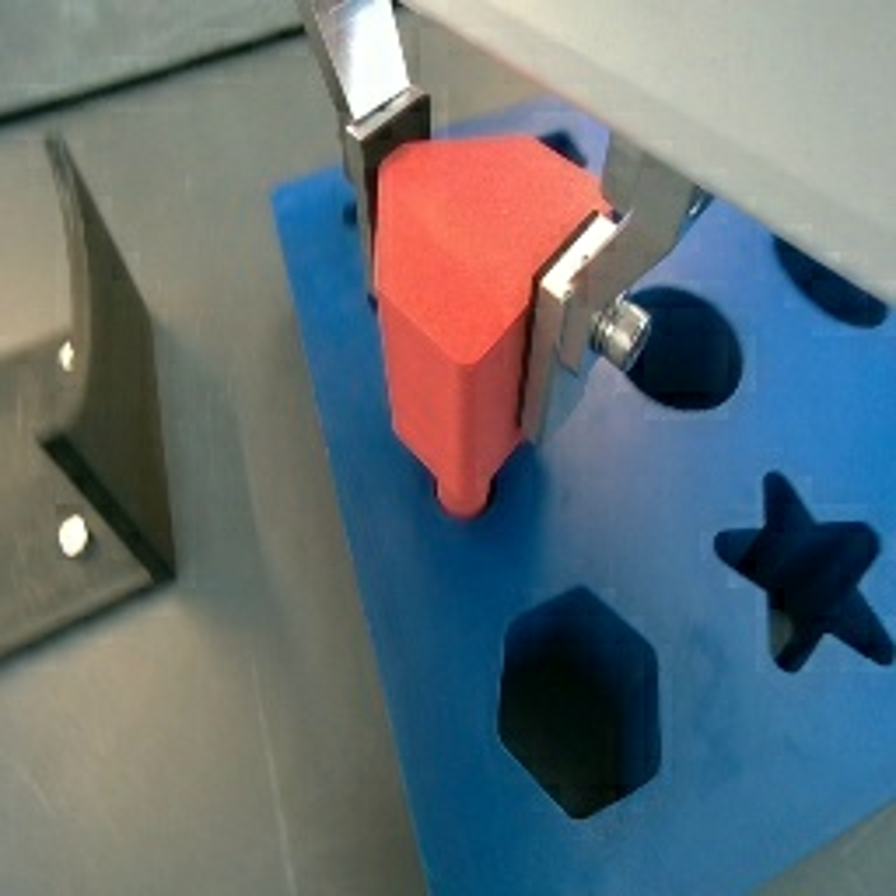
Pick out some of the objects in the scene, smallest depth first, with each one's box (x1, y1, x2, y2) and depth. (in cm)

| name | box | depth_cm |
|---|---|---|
| blue shape sorting board | [273, 168, 896, 896] | 12.1 |
| black metal bracket | [0, 136, 175, 658] | 20.5 |

